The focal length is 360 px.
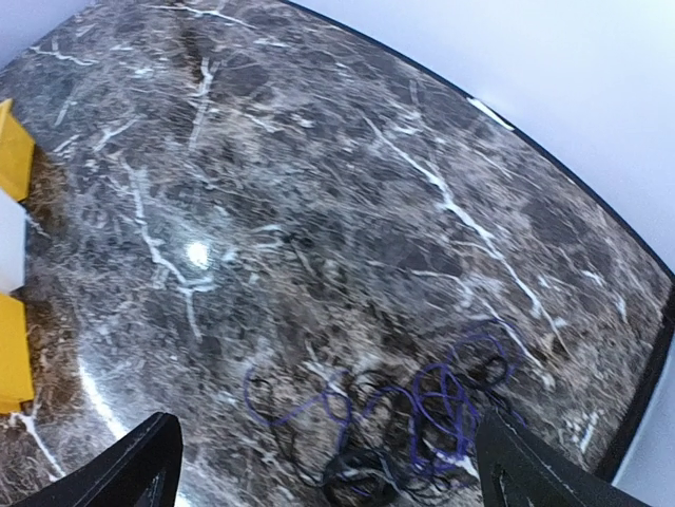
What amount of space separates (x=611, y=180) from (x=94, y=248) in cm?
57.9

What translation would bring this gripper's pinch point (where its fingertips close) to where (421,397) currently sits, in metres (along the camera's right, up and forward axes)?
(0.073, -0.060, 0.169)

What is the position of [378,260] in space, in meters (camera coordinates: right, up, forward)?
(0.043, -0.005, 0.308)

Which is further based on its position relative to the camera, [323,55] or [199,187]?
[323,55]

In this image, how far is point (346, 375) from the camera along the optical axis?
0.270 metres

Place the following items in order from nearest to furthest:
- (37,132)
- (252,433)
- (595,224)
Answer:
(252,433) < (595,224) < (37,132)

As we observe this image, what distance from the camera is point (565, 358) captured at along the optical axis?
0.271m

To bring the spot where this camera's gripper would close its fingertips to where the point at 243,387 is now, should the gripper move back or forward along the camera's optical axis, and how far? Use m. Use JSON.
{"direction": "forward", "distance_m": 0.172}

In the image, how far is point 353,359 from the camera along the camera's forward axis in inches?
10.82

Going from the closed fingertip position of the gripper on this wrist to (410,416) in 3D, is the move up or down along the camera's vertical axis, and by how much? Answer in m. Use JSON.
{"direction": "down", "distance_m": 0.074}

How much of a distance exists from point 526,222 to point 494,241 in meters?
0.048

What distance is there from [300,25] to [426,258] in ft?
1.238

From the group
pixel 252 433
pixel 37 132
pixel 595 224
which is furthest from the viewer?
pixel 37 132

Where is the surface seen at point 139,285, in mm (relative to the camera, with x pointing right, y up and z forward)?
(-169, -28, 296)

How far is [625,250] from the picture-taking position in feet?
1.032

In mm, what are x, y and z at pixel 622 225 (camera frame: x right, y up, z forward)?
(348, 34, 327)

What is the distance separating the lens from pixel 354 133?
362 mm

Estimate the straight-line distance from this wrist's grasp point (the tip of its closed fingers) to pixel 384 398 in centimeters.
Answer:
18.5

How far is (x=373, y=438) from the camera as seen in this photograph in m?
0.250

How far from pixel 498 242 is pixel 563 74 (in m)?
0.206

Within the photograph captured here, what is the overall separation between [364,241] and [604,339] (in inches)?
10.29

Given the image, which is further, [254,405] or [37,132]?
[37,132]

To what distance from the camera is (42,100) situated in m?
0.405

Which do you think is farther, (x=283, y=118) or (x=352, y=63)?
(x=352, y=63)

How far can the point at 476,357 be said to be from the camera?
274mm

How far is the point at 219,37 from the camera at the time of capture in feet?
1.433

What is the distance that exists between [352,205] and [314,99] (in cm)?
14.4
